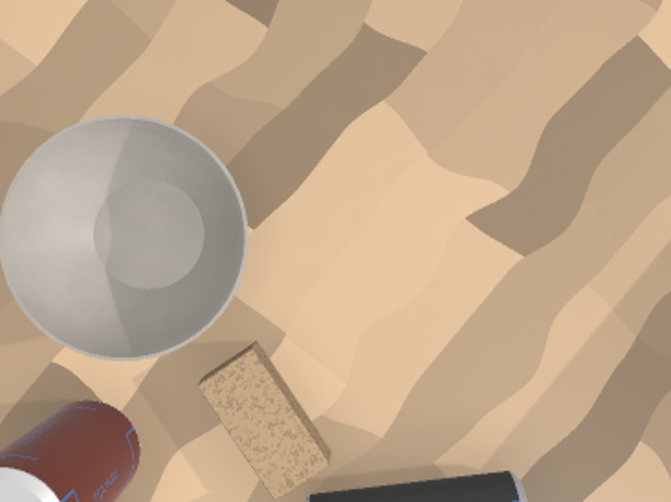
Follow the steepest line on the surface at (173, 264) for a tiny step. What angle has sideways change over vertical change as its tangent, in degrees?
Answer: approximately 90 deg
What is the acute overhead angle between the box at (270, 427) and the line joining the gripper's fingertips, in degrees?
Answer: approximately 56 deg
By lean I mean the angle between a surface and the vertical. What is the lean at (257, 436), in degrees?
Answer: approximately 90 deg
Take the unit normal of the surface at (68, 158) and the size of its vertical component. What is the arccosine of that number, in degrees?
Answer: approximately 59 deg
